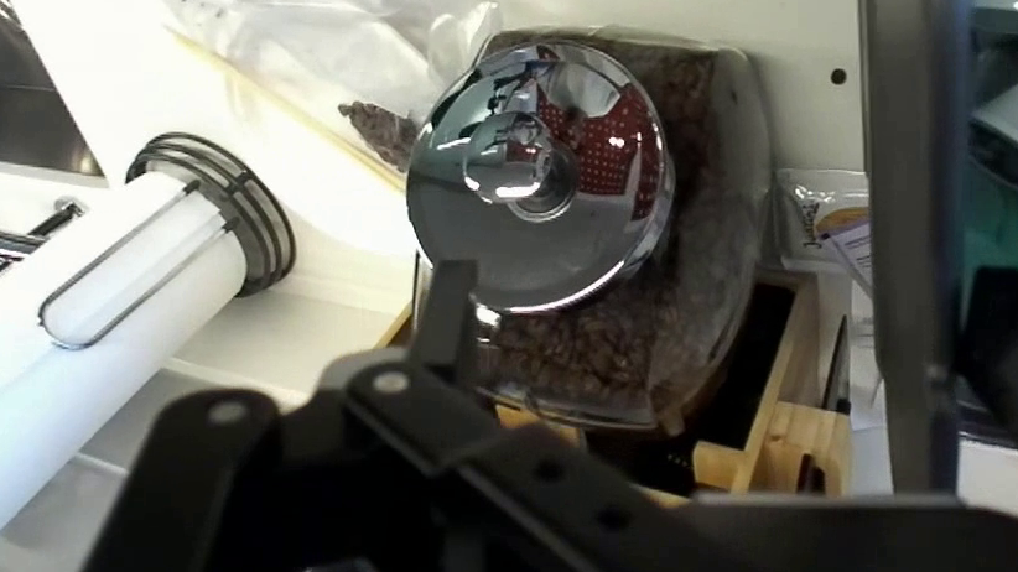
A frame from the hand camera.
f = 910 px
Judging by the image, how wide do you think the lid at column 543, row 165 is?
Roughly 12.3 centimeters
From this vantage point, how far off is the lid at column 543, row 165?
Roughly 40.1 centimeters
